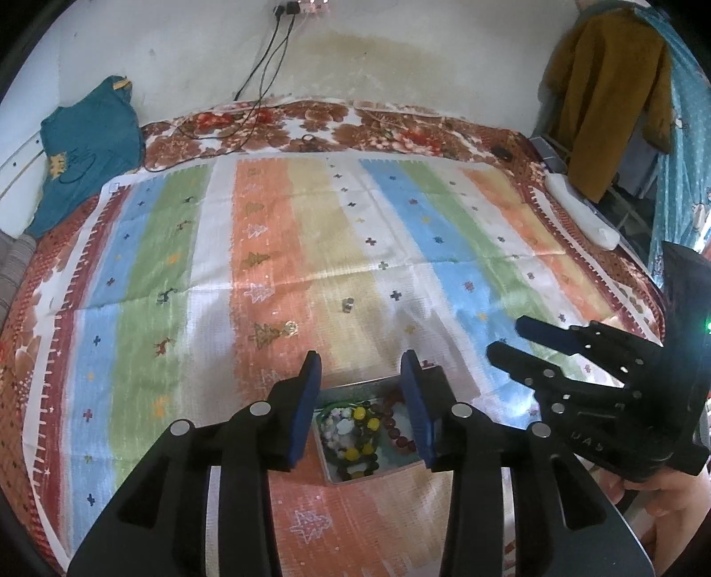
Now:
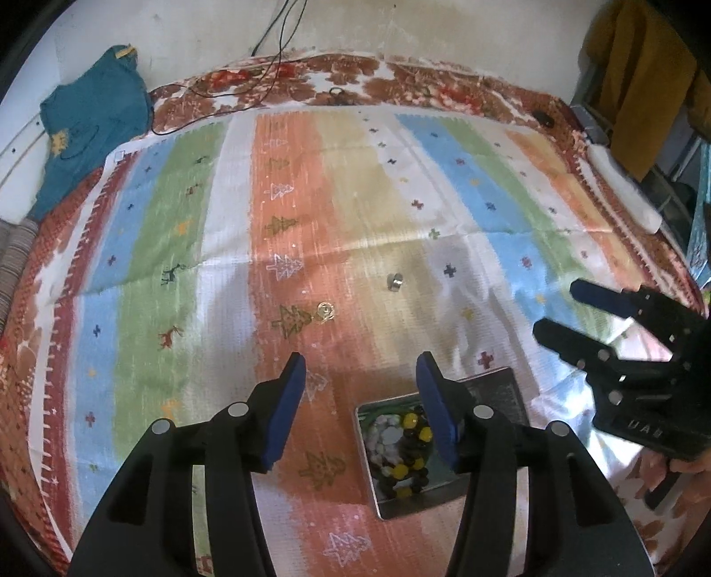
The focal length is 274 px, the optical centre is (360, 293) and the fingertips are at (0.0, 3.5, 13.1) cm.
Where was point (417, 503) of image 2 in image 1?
[370, 485]
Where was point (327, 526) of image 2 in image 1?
[293, 504]
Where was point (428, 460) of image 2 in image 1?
[378, 447]
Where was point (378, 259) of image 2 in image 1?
[335, 287]
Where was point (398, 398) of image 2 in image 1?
[349, 395]
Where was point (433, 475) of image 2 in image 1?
[384, 461]
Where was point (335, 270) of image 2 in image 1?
[299, 296]
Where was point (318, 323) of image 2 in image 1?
[285, 337]
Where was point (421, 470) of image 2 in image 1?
[372, 455]
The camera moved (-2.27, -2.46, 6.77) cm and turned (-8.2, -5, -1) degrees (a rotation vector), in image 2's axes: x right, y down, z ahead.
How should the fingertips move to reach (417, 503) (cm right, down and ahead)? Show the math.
Match in image 1: (370, 485)
Lens distortion: too large to triangulate
Depth ≈ 15.6 cm
Right of the camera ≈ 4.3 cm
Down from the camera ≈ 15.8 cm
Offset = (right, down, depth) − fingertips = (4.3, 15.8, 15.6) − (0.0, 3.5, 13.1) = (4.3, 12.3, 2.5) cm
Would closing now pinch that exact spot? no
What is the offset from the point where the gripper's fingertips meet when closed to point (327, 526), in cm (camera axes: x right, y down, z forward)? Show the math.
Match in image 1: (293, 504)
Lens distortion: too large to triangulate
Depth ≈ 17.2 cm
Right of the camera ≈ -2.9 cm
Down from the camera ≈ 20.4 cm
Offset = (right, down, depth) − fingertips = (-2.9, 20.4, 17.2) − (0.0, 3.5, 13.1) = (-2.9, 16.9, 4.1) cm
Would closing now pinch that exact spot? no
